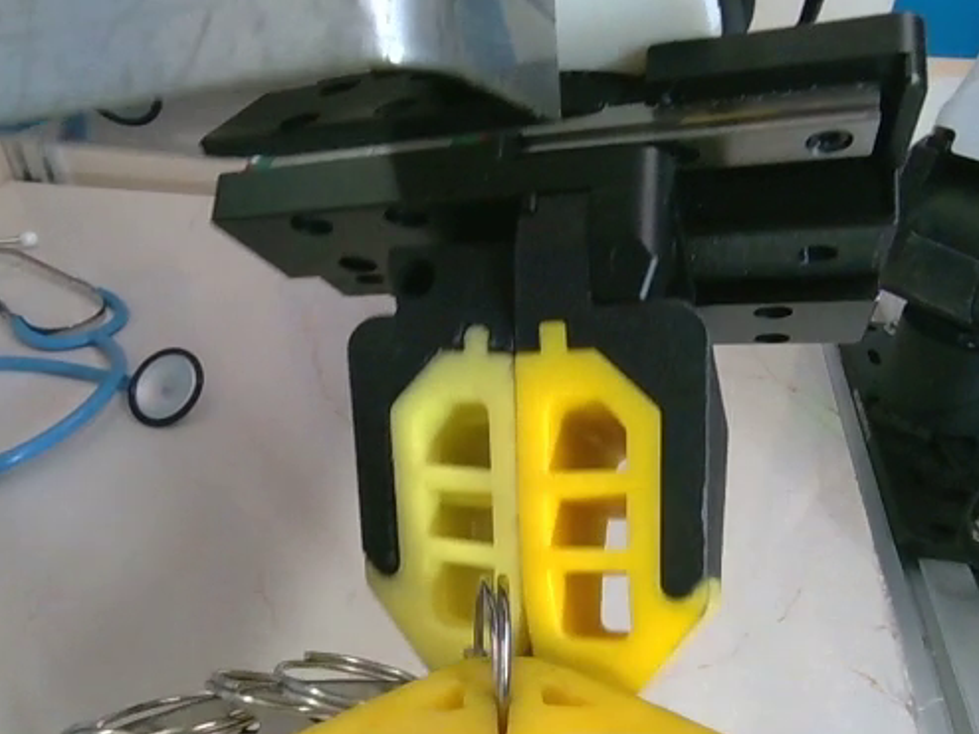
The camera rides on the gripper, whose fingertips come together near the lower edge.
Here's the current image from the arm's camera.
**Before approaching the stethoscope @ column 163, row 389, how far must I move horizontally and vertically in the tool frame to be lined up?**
It's 188 mm left and 107 mm down.

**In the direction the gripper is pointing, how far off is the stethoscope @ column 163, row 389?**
326 mm or so.

